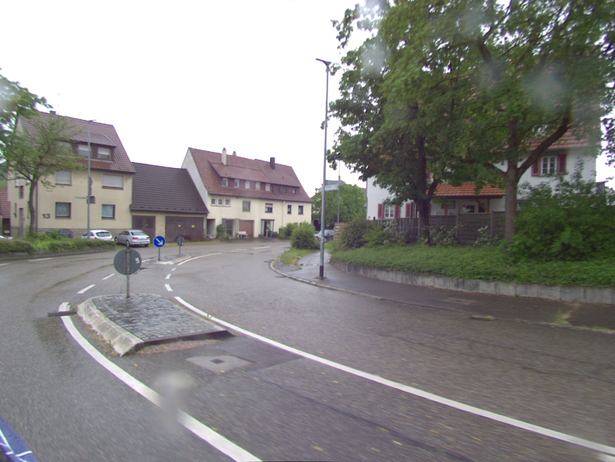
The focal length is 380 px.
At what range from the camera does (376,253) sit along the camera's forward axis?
16514mm

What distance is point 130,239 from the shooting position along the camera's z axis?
3309cm

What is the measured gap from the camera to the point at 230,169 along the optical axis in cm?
4926

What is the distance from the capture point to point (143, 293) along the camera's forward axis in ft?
34.2

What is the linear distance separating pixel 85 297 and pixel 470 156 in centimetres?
1163

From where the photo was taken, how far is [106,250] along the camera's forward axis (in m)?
25.6

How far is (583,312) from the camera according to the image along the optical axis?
849cm

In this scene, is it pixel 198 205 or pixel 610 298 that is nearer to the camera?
pixel 610 298

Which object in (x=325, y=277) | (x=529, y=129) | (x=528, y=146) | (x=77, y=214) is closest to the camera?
(x=529, y=129)

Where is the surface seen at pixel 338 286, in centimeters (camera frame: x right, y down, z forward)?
(107, 186, 1319)

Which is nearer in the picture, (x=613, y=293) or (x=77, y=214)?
(x=613, y=293)

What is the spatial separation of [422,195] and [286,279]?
6602 mm

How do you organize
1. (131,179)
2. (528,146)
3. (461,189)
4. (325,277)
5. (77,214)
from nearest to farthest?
(528,146) < (325,277) < (461,189) < (77,214) < (131,179)

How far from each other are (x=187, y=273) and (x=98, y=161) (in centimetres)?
2555

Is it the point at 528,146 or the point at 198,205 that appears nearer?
the point at 528,146

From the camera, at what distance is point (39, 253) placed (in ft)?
67.1

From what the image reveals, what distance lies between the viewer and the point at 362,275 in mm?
15729

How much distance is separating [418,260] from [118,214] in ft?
106

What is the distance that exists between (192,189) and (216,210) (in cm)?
376

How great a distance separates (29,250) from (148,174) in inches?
927

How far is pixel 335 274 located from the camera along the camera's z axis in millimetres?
17073

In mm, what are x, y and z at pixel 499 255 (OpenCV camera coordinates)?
(5694, 710, 11550)

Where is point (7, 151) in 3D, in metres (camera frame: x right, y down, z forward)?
(-15.48, -4.00, 19.29)
